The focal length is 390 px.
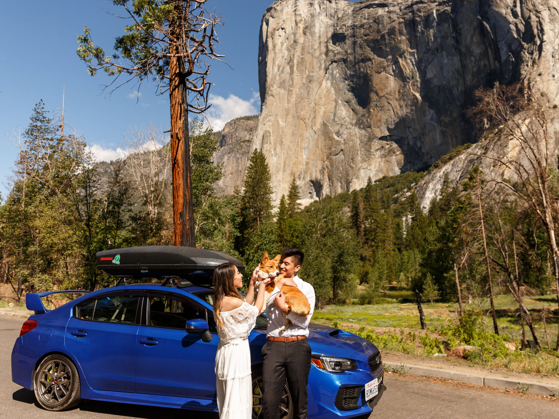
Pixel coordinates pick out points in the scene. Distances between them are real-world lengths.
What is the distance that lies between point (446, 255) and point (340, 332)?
48743mm

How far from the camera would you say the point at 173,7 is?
8.66m

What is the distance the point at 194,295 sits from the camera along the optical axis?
15.3 feet

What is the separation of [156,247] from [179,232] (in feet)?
11.3

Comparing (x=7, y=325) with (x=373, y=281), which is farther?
(x=373, y=281)

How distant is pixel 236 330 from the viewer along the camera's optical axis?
350cm

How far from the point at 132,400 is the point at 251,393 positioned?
6.13 feet

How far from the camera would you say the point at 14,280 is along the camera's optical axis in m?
35.8

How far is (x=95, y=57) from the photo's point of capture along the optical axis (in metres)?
9.18

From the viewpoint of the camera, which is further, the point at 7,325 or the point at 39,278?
the point at 39,278

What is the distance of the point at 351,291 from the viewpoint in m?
49.4

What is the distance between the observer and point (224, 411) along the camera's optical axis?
347cm

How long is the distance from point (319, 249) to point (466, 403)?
40.4 meters

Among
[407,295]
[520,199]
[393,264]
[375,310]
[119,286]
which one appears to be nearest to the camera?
[119,286]

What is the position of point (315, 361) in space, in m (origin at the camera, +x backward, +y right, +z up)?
(-4.18, 0.38, -1.64)

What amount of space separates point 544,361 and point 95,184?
23297 mm

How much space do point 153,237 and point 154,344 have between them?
2107 cm

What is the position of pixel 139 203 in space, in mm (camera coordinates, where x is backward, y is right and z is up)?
(-26663, -9749, 442)

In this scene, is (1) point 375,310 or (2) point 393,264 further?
(2) point 393,264

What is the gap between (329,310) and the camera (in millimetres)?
41153

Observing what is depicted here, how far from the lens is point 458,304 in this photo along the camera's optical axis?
37.7 metres

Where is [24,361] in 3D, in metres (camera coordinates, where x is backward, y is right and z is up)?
(-5.06, -3.42, -2.04)

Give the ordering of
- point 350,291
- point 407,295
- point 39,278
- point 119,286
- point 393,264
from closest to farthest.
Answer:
point 119,286
point 39,278
point 350,291
point 407,295
point 393,264
